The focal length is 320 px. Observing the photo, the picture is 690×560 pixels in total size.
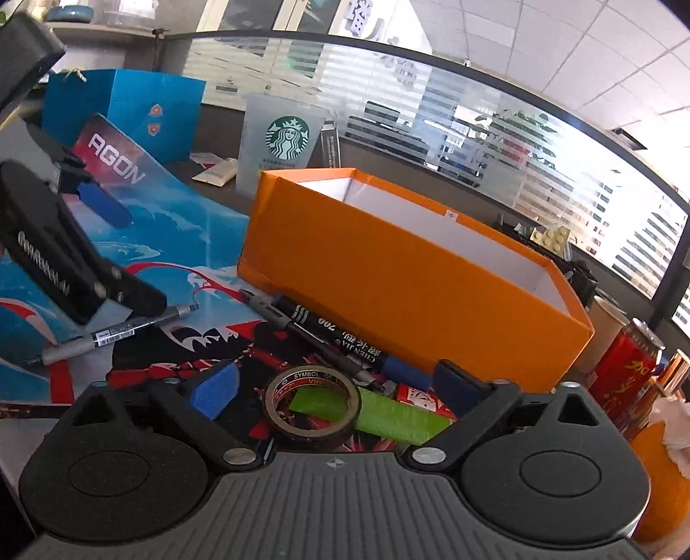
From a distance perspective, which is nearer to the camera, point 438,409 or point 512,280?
point 438,409

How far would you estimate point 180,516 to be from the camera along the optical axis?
0.035 meters

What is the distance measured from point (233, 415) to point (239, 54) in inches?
32.10

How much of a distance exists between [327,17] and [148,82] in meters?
1.233

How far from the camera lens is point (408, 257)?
0.687ft

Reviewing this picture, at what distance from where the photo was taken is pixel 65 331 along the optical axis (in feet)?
0.533

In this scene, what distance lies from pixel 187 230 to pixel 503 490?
374mm

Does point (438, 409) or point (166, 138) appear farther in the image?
point (166, 138)

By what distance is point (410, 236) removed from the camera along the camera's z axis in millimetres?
205

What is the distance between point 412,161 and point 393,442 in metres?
0.511

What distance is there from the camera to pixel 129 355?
17.2 centimetres

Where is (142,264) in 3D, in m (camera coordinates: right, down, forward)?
(-0.175, -0.020, 0.260)

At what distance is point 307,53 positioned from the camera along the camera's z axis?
560 millimetres

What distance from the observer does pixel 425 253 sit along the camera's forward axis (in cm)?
20.3

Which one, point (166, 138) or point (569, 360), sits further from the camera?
point (166, 138)

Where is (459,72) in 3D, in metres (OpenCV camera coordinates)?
(0.230, -0.388, 0.455)

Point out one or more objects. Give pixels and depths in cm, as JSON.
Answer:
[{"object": "orange box", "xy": [388, 293], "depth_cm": 22.3}, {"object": "plastic cup", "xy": [283, 142], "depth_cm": 46.0}, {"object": "printed desk mat", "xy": [181, 232], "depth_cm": 33.3}]

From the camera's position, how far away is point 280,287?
0.266 metres
